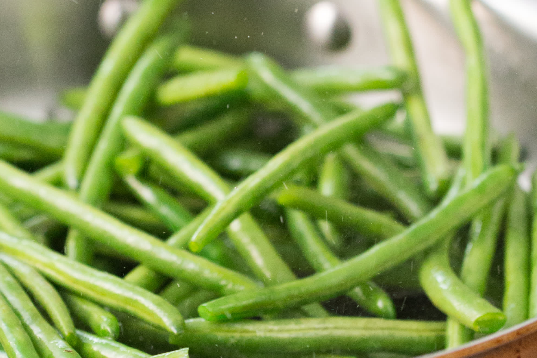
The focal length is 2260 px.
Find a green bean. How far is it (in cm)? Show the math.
Pixel: (370, 256)
Edge pixels: (207, 318), (514, 174)
Size in the image = sqrt((514 - 207)^2 + (318 - 174)^2) = 339 px
Physical size: about 12.1 cm
Distance from the camera = focal length * physical size / size in the image = 2260 * 12.1 / 339 = 80.7 cm
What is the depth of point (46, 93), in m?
1.01
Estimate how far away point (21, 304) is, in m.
0.79
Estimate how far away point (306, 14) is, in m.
1.00
